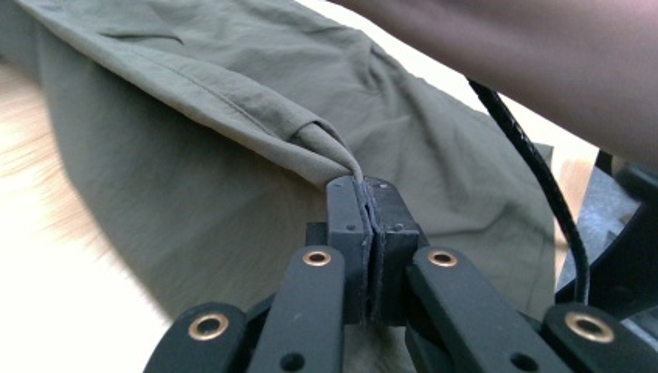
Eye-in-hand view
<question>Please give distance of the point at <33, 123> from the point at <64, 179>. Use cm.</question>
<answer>5.3</answer>
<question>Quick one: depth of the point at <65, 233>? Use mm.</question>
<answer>196</answer>
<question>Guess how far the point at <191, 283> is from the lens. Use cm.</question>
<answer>19.8</answer>
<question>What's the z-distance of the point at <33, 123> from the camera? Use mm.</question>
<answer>229</answer>
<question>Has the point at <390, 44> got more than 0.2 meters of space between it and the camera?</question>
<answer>Yes</answer>
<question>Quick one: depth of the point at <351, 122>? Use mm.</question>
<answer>298</answer>
